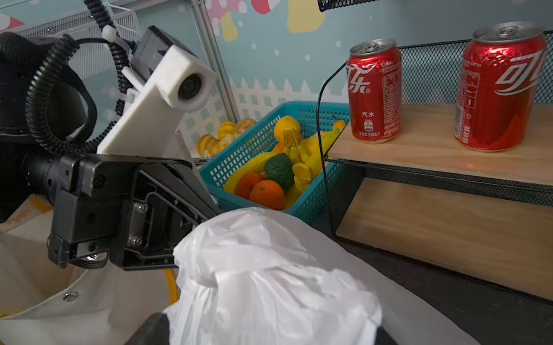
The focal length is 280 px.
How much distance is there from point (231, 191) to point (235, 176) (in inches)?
1.56

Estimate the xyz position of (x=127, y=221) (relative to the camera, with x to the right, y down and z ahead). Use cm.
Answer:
(-9.6, 2.9, 17.6)

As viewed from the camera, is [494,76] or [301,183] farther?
[301,183]

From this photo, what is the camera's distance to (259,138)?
69.4 centimetres

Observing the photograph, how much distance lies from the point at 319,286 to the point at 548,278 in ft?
1.410

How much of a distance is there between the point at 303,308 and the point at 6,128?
231 millimetres

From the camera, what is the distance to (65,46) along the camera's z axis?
16.0cm

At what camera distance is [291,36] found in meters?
0.671

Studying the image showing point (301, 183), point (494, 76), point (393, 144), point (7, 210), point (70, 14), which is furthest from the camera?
point (70, 14)

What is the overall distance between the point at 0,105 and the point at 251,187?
1.329ft

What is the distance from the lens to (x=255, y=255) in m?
0.099

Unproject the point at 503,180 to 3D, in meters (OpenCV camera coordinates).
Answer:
(0.235, 0.008, 0.306)

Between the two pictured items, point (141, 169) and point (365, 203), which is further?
point (365, 203)

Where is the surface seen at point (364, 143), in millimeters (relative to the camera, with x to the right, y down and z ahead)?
(122, -38, 401)

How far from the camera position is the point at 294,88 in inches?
29.55

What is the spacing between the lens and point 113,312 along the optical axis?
301 mm

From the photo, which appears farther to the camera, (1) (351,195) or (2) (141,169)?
(1) (351,195)

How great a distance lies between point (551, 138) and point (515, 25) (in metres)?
0.124

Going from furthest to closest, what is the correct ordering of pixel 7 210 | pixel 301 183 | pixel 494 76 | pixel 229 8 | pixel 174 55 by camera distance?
pixel 229 8 → pixel 301 183 → pixel 494 76 → pixel 7 210 → pixel 174 55

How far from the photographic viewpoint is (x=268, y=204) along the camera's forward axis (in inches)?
19.31

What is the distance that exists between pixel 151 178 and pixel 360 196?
1.454 ft

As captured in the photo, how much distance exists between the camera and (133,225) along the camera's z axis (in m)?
0.176

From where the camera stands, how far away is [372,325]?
0.078 m
